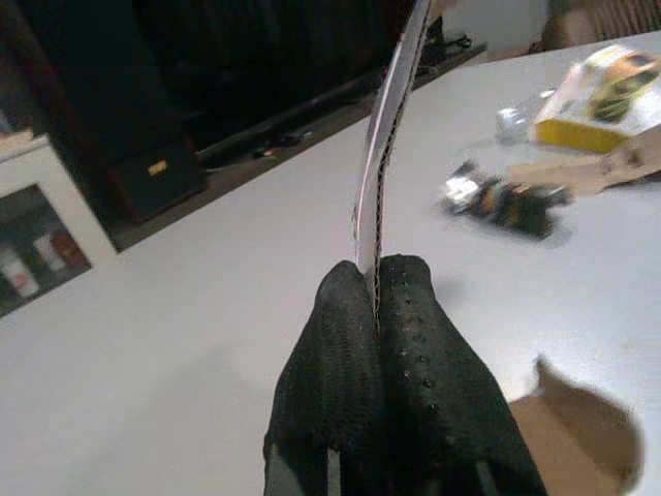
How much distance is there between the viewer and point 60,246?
916 millimetres

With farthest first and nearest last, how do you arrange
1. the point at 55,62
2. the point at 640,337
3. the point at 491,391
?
the point at 55,62, the point at 640,337, the point at 491,391

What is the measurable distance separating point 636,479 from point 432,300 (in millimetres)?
155

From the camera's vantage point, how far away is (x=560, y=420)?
0.641 ft

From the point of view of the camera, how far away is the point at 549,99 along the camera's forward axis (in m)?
0.478

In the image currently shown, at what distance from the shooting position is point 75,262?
0.930 meters

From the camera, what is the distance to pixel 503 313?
27.0 centimetres

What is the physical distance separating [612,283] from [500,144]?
0.307 m

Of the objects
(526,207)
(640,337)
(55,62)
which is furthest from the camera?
(55,62)

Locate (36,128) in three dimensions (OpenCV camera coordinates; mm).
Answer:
(-728, -290, 1025)

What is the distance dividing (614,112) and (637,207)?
122 millimetres

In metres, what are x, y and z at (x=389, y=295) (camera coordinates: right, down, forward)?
(0.010, 0.009, 0.078)

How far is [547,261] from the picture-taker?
301mm

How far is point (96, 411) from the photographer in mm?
305

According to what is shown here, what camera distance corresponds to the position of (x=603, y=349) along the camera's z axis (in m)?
0.224

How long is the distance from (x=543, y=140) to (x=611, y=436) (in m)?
0.386

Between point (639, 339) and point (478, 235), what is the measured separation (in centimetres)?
15.5

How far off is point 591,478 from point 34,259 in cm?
104.3

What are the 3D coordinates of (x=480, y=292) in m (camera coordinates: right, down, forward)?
(0.102, 0.032, 0.293)

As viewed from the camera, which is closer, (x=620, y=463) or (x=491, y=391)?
(x=491, y=391)

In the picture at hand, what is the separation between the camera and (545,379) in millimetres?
217

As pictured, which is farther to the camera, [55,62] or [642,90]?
[55,62]

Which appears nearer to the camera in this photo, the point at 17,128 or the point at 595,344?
the point at 595,344
